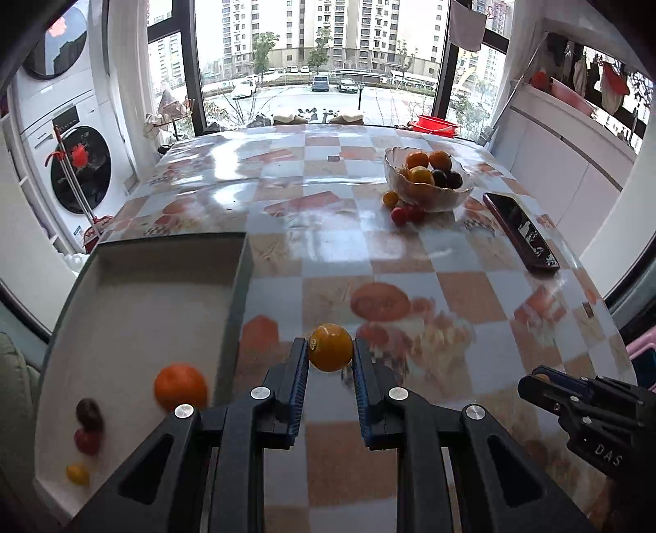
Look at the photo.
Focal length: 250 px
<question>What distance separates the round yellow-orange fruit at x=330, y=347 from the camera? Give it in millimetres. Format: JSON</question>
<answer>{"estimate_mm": 106}</answer>
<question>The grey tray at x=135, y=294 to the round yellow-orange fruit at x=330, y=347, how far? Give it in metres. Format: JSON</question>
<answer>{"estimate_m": 0.213}</answer>
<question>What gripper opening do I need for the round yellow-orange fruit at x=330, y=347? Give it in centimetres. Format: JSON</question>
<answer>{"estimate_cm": 2.0}</answer>
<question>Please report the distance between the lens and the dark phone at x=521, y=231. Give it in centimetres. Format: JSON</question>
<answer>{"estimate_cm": 27.4}</answer>
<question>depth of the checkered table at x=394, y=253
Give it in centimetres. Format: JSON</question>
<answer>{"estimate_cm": 24.5}</answer>
